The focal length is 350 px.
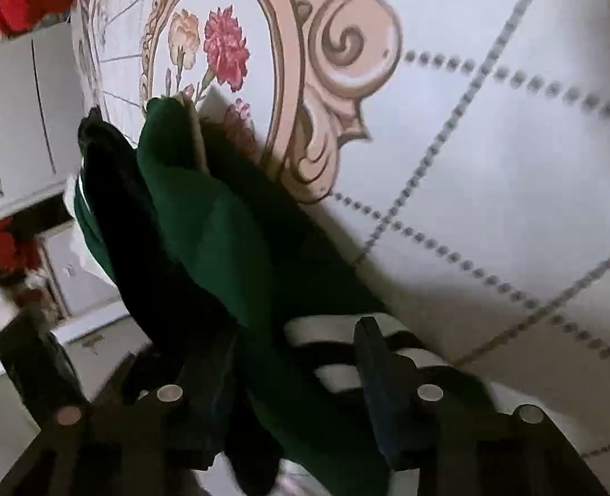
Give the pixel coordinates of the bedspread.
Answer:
(554, 136)

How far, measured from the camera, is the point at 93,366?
1.924 m

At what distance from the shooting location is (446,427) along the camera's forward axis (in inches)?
2.61

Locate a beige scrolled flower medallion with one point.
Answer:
(254, 43)

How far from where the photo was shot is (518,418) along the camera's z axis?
0.065 meters

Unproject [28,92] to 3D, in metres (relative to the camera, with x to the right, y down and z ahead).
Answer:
(-1.507, -0.835, 1.305)

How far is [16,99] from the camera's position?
49.65 inches

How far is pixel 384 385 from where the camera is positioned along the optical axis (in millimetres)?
85

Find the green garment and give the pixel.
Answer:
(217,215)

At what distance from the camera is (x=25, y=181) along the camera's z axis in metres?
1.326

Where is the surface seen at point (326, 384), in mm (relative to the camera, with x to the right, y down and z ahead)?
(8, 49, 118)

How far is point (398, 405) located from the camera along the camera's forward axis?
0.077 metres

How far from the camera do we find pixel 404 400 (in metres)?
0.079
